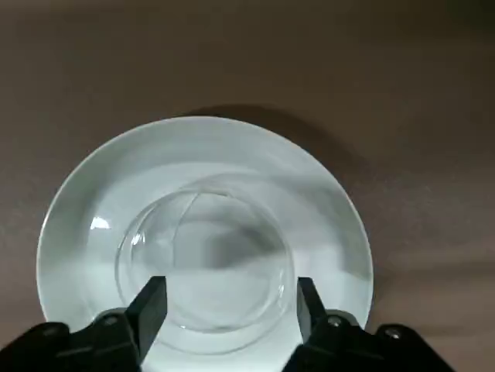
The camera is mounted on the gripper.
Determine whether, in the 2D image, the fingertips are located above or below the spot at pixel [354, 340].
The fingertips appear above the spot at pixel [354, 340] in the 2D image.
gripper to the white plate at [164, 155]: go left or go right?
Pretty sure it's left.
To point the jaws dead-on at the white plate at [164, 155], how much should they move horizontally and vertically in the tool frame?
Go 39 millimeters left and 68 millimeters up.
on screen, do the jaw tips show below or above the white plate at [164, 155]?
In the picture, the jaw tips are below the white plate at [164, 155].
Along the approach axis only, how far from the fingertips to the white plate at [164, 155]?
Estimated 19 millimeters.
